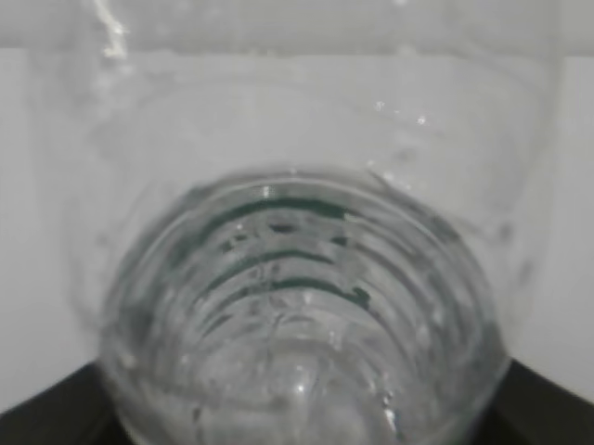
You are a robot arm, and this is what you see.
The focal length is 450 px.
Question: Which is the more faraway one, point column 32, row 311 or point column 190, row 71?
Answer: point column 190, row 71

Question: Which is the more faraway one, point column 527, row 355 or point column 573, row 36?
Answer: point column 573, row 36

Question: Which is the more faraway one, point column 20, row 35 or point column 19, row 351?
Answer: point column 20, row 35

Question: At what distance from the camera does point column 6, row 359 appear in meters? Digits only.
Answer: 0.16

Question: From point column 527, row 355, how far is point column 190, row 71 in meters? Digits only.
Answer: 0.29

